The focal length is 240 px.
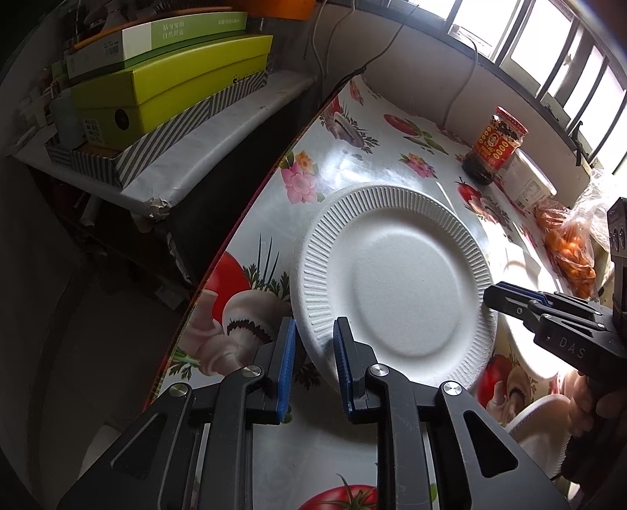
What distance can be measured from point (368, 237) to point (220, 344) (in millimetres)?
122

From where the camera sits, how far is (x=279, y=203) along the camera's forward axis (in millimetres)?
175

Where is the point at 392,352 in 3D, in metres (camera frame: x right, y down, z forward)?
(0.050, 0.056, 0.138)

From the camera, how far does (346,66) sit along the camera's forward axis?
0.389m

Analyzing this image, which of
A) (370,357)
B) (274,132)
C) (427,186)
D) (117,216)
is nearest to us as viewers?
(370,357)

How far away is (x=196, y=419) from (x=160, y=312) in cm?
76.1

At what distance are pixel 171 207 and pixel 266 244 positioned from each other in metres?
0.104

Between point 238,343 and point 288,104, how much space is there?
15.55 inches

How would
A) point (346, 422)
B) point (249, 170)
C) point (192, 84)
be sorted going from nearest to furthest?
1. point (346, 422)
2. point (192, 84)
3. point (249, 170)

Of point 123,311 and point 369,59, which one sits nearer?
point 369,59

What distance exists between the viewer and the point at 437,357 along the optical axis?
0.140 m

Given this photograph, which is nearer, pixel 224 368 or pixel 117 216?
pixel 224 368

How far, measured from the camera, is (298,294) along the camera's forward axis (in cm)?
12.8

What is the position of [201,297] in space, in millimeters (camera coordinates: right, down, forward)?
(-61, 19, 123)

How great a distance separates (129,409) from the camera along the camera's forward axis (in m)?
0.476

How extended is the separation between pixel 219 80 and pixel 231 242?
23.8cm

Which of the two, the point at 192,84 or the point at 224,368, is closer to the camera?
the point at 224,368

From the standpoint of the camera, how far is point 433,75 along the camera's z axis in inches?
13.78

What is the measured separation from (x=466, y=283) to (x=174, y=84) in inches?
12.90

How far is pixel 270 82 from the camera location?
358 millimetres

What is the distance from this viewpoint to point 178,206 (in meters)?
0.206

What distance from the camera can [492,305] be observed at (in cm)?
15.0

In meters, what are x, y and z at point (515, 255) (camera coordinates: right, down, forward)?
(0.257, -0.010, 0.223)
